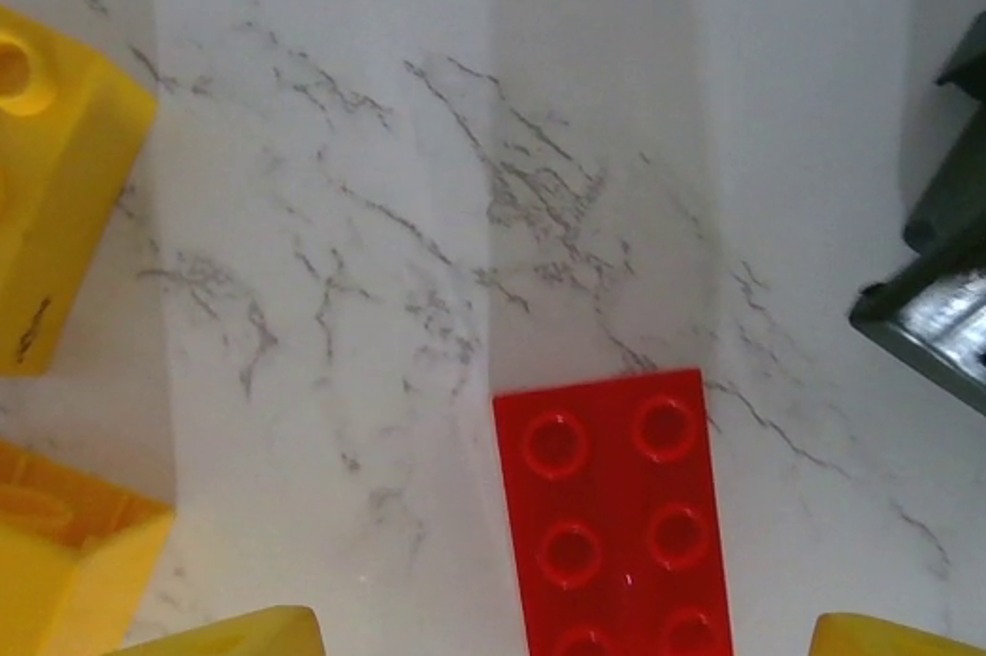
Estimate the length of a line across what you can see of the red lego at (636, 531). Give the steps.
Real size ≈ 3.1 cm
Opposite edges: (515, 549), (717, 520)
Size in the image = √((717 − 515)² + (549 − 520)²) = 204 px
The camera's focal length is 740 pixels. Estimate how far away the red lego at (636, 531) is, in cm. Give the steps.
Distance = focal length × real size / size in the image = 740 × 3.1 / 204 = 11.2 cm
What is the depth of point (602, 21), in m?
0.125
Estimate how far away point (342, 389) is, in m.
0.123
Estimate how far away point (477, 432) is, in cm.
12.7
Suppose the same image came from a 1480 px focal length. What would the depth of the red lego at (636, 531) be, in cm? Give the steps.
Distance = focal length × real size / size in the image = 1480 × 3.1 / 204 = 22.5 cm
